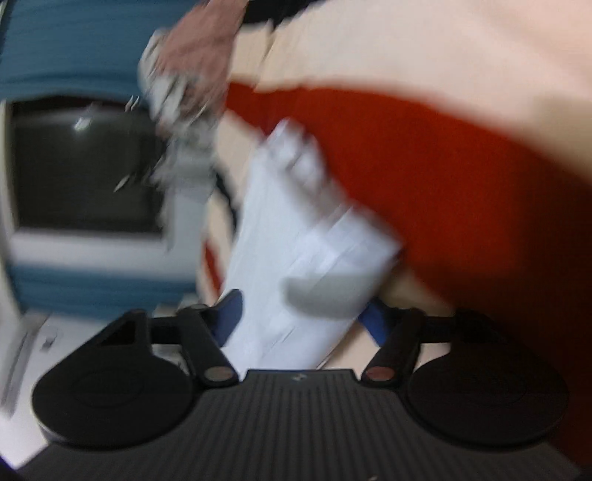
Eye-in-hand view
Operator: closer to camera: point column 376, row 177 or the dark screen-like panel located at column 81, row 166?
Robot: Point column 376, row 177
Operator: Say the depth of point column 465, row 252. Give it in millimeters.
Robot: 100 mm
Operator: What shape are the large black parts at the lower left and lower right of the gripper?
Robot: They look rounded, like thick discs.
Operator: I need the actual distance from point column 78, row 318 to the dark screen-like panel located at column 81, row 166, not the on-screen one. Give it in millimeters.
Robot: 1256 mm
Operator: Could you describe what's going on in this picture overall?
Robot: A black two-fingered gripper is at the bottom of a tilted, rather blurry indoor view. Just beyond it is a bunched white cloth-like item on a pale surface, next to a broad dark red area. In the background on the left there are blue and white surfaces and a dark panel.
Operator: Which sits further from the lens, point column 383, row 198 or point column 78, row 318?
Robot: Point column 78, row 318
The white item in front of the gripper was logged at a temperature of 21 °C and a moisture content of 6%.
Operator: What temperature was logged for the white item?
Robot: 21 °C
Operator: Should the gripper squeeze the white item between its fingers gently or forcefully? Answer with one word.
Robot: Gently
